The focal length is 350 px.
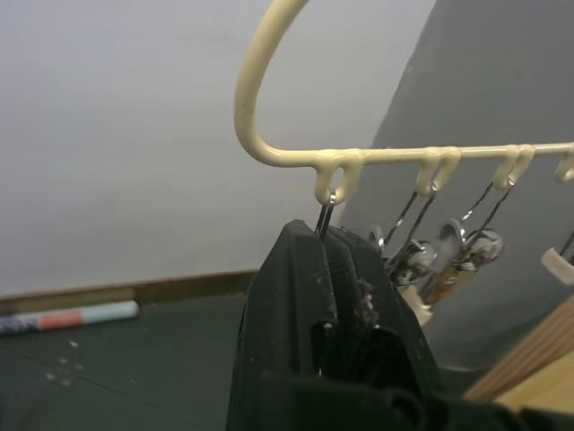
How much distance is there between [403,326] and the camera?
64 millimetres

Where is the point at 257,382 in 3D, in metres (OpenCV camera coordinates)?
(-0.004, 0.025, 0.053)

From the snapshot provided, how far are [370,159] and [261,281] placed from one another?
54mm

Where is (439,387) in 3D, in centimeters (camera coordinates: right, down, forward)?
(2.7, 3.0, 6.1)

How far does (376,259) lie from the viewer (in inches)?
3.03

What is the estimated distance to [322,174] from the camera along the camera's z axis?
0.10 metres

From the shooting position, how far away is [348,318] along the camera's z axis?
0.220ft

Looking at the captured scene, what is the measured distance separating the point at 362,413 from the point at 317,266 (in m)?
0.03

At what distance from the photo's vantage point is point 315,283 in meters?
0.07

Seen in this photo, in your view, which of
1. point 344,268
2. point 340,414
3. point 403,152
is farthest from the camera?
point 403,152

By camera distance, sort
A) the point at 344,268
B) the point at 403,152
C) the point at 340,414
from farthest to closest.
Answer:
the point at 403,152, the point at 344,268, the point at 340,414

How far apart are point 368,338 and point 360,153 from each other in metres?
0.06

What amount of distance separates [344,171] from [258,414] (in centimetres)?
7.2

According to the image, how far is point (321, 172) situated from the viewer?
100mm

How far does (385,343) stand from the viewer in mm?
64

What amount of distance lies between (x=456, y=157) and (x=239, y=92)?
87 mm

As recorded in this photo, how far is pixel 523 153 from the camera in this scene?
0.14 m

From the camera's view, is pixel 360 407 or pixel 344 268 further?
pixel 344 268

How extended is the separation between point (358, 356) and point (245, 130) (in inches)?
2.28

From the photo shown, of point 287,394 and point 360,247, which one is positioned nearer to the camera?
point 287,394

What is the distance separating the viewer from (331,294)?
0.221ft

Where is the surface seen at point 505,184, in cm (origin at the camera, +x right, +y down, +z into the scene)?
(10.1, -1.4, 16.2)
